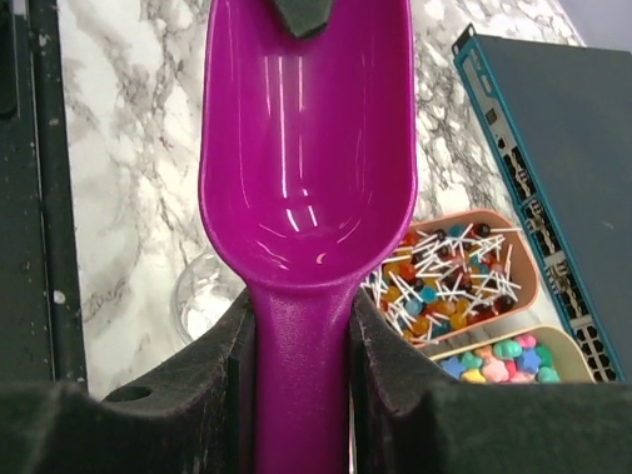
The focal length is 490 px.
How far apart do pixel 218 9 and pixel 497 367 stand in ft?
1.211

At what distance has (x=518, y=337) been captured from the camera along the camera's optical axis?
1.433 feet

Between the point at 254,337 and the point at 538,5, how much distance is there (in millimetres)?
810

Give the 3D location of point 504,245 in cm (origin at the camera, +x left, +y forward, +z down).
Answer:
(-18.4, 47.2, 0.8)

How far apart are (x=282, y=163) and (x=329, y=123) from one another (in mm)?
19

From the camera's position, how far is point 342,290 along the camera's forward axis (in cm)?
11.8

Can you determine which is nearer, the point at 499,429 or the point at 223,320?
the point at 499,429

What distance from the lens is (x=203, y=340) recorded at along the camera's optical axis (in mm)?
100

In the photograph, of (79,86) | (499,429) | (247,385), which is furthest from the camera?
(79,86)

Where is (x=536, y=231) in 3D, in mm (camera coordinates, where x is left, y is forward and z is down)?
(-234, 513, -5)

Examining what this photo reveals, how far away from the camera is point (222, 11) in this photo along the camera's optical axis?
143 mm

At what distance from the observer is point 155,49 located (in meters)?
0.467

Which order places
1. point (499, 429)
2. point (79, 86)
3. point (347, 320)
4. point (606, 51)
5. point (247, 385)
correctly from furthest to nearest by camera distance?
point (606, 51)
point (79, 86)
point (347, 320)
point (247, 385)
point (499, 429)

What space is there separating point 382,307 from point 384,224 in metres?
0.288

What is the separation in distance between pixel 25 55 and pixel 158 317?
0.257 metres

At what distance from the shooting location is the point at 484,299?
43.5 centimetres

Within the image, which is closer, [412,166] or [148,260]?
[412,166]

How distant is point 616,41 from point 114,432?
862 mm

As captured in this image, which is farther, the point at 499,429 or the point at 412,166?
the point at 412,166

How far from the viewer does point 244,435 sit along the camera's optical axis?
92mm

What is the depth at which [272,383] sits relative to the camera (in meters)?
0.113

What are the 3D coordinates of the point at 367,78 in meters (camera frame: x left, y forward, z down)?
(-0.016, 0.148, -0.048)

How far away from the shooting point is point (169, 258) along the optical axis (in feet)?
1.280
